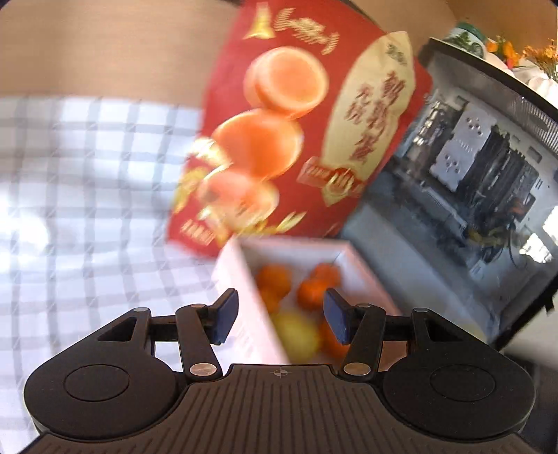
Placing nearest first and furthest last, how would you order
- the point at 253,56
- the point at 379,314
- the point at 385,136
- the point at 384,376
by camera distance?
the point at 384,376
the point at 379,314
the point at 253,56
the point at 385,136

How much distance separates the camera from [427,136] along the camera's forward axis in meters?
0.417

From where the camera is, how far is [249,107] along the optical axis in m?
0.227

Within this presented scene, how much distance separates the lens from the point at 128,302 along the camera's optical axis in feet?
0.761

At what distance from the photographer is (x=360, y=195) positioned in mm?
341

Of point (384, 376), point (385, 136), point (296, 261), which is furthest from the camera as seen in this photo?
point (296, 261)

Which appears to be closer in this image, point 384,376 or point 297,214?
point 384,376

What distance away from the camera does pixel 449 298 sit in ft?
0.985

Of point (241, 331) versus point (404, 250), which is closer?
point (241, 331)

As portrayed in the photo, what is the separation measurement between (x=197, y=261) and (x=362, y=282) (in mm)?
231

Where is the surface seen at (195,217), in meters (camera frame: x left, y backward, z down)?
(0.098, -0.296, -0.016)

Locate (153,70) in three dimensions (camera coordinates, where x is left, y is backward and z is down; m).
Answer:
(0.135, -0.219, -0.172)

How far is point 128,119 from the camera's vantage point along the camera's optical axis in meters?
0.236

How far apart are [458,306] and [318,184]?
0.257 metres

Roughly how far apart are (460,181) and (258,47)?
30.1 centimetres

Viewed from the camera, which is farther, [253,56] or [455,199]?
[455,199]

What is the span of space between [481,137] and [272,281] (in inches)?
13.36

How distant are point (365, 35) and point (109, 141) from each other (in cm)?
30.8

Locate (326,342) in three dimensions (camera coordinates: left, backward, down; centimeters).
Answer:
(-5.4, -27.5, 12.7)

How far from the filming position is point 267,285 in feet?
0.996

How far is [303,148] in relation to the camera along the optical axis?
263mm

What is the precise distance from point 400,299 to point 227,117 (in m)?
0.340

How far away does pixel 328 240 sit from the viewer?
0.378m
